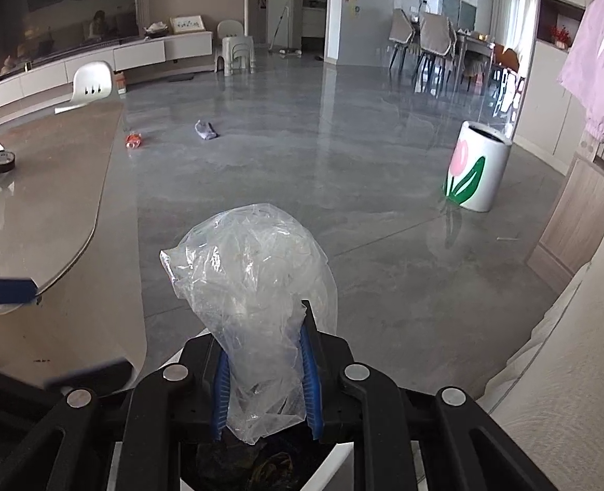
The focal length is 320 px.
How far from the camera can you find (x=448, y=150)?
1633mm

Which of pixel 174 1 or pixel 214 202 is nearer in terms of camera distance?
pixel 214 202

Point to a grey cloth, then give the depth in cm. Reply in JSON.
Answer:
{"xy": [206, 130], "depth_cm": 149.8}

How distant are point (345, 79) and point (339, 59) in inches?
37.63

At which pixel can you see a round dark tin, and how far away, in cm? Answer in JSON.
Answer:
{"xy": [7, 161], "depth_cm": 35.0}

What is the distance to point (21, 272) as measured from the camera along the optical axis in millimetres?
212

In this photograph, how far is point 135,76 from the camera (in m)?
2.354

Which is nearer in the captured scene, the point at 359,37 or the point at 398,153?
the point at 398,153

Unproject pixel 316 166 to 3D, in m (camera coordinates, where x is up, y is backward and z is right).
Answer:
(0.323, -1.292, 0.064)

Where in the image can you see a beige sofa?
(588, 352)

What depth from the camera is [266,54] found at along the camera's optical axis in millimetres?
3797

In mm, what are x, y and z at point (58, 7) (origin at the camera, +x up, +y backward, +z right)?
(2090, -1549, -2041)

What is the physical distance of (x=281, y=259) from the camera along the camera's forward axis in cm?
11.4

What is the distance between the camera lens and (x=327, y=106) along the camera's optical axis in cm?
200.4

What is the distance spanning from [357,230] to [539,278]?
0.681m

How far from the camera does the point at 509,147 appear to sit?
100.9cm

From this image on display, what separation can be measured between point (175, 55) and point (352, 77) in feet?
5.825

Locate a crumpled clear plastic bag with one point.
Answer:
(254, 269)

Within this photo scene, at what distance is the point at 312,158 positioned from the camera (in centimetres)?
135.6

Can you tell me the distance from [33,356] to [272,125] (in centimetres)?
161.9

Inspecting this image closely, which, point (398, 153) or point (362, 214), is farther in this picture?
point (398, 153)
